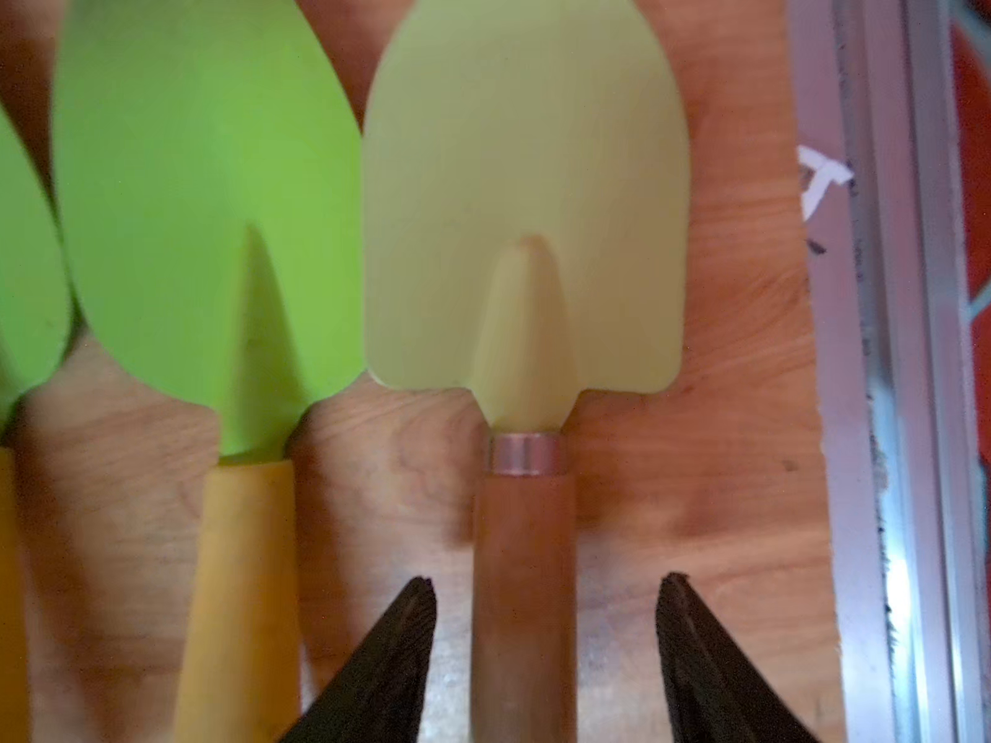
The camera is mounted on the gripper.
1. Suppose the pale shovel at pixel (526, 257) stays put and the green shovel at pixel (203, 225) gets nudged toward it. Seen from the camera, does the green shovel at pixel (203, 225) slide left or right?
right
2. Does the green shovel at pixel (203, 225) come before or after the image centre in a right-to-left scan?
after
